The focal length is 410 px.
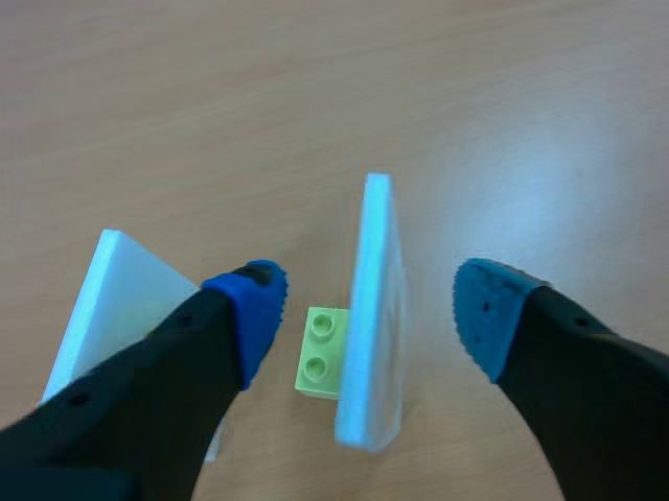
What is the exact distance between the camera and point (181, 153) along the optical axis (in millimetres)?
217

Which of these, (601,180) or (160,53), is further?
(160,53)

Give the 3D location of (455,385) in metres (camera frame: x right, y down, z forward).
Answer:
(0.044, 0.047, 0.152)

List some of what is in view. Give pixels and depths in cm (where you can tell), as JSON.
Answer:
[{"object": "upright white card", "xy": [375, 314]}, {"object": "green brick", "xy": [322, 352], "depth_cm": 15.9}]

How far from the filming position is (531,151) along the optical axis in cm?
19.1

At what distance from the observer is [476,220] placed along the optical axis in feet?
0.589

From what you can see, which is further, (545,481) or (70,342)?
(545,481)

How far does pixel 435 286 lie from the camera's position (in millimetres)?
169

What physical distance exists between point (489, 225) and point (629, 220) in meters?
0.058

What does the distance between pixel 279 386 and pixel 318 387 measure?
17 millimetres

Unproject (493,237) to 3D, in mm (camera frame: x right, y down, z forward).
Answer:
(67, -9, 175)

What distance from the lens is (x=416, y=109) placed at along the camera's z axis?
0.691 ft

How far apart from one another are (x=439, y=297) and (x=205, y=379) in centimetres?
10.2

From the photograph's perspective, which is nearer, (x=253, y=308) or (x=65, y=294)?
(x=253, y=308)

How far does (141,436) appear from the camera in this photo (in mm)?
75

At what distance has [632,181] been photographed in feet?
0.586

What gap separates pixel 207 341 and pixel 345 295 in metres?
0.083

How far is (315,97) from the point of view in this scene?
0.730ft
